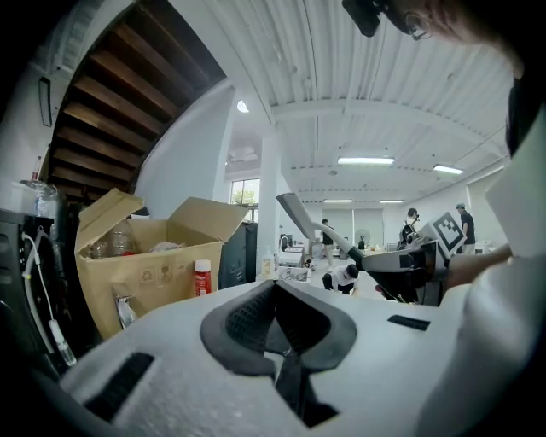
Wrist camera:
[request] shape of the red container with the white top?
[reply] Upright cylinder
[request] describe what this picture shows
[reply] A wide-angle view from a gripper camera of a white-walled indoor workspace, with a wooden staircase overhead on the left, several people around, and ceiling lights on.
[request] Tell me the distance from the viewpoint to the point at column 208, row 272. Answer in feet.
[reply] 1.4
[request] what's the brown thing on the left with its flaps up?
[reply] It's an open cardboard box with some items inside.
[request] Need to know the nearer one: the point at column 182, row 119 or the point at column 356, row 221.
[reply] point at column 182, row 119
[request] Depth reading at the spot located at column 298, row 212? Answer in feet.
[reply] 0.7
